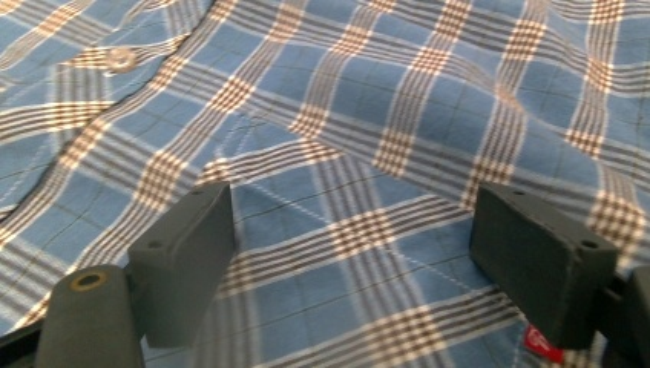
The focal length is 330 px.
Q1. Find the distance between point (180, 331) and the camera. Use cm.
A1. 6.7 centimetres

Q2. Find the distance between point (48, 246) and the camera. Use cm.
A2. 12.0 centimetres

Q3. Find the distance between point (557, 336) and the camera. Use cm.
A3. 6.9 centimetres

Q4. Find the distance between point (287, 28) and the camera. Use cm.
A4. 16.8 centimetres

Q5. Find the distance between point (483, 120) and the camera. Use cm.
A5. 13.1 centimetres

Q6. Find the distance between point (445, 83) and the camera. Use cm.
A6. 14.1 centimetres

